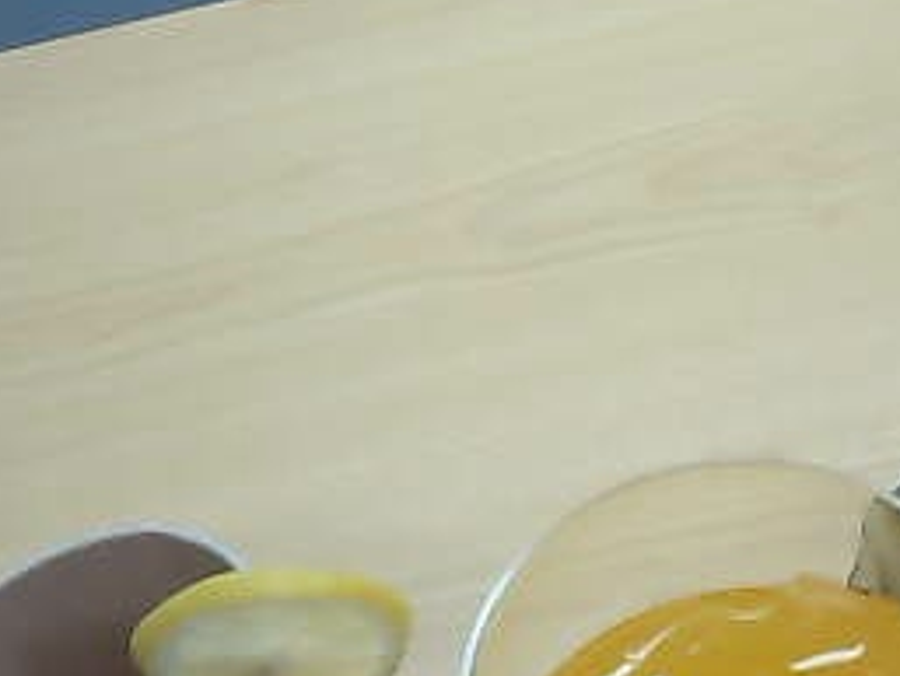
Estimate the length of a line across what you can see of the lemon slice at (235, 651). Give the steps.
Physical size ~ 5.4 cm
Edge pixels: (131, 651), (407, 651)
Apparent size = 407 - 131 = 276 px
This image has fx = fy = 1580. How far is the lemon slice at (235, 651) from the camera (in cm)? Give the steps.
Distance = focal length * physical size / apparent size = 1580 * 5.4 / 276 = 30.9 cm
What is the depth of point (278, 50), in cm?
65.5
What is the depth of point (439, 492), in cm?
47.7
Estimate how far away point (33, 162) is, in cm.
62.1
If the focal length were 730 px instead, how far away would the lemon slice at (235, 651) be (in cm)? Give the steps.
Distance = focal length * physical size / apparent size = 730 * 5.4 / 276 = 14.3 cm
